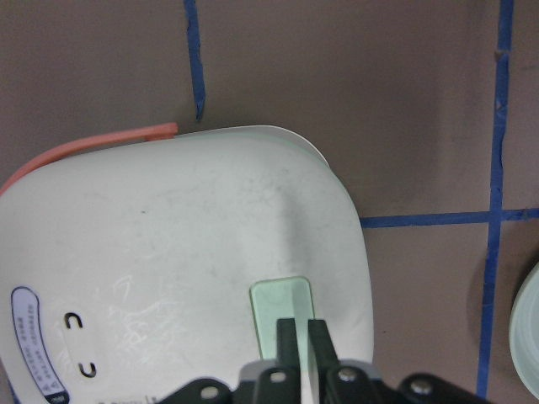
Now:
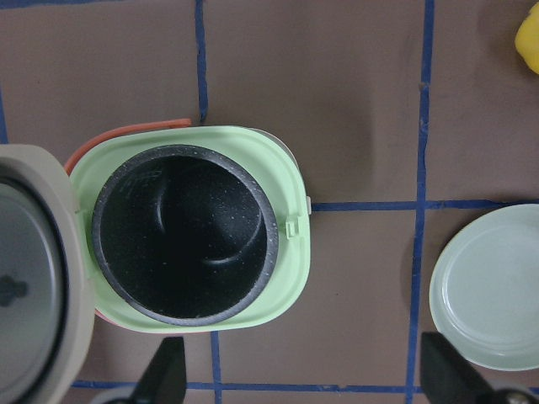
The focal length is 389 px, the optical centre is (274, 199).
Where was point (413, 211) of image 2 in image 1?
[486, 224]
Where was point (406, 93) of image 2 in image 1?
[476, 65]
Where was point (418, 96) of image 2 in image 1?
[494, 69]
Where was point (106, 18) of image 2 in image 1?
out of view
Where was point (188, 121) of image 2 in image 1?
[173, 127]
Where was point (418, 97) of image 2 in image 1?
[492, 70]
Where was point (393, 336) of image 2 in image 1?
[457, 380]
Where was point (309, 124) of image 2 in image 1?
[343, 116]
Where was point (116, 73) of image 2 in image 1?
[81, 60]
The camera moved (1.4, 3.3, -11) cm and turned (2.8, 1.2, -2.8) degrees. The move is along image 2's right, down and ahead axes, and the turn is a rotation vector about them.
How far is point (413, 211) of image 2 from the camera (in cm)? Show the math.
Same point in image 1: (486, 224)
Lens distortion: small
Without the rotation = (486, 224) rotated by (-2.8, -1.2, 2.8) degrees = (475, 253)
Disparity in x = 475 − 413 = 62 px
Pixels from centre = 475 − 274 = 201 px
Depth = (focal length × move right − pixels from centre × move ahead) ÷ disparity = (389 × 1.4 − 201 × (-11)) ÷ 62 = (544.6 − (-2211)) ÷ 62 = 2755.6 ÷ 62 = 44.4 cm
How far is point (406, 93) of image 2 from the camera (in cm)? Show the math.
Same point in image 1: (476, 65)
Lens distortion: small
Without the rotation = (476, 65) rotated by (-2.8, -1.2, 2.8) degrees = (469, 97)
Disparity in x = 469 − 406 = 63 px
Pixels from centre = 469 − 274 = 195 px
Depth = (focal length × move right − pixels from centre × move ahead) ÷ disparity = (389 × 1.4 − 195 × (-11)) ÷ 63 = (544.6 − (-2145)) ÷ 63 = 2689.6 ÷ 63 = 42.7 cm
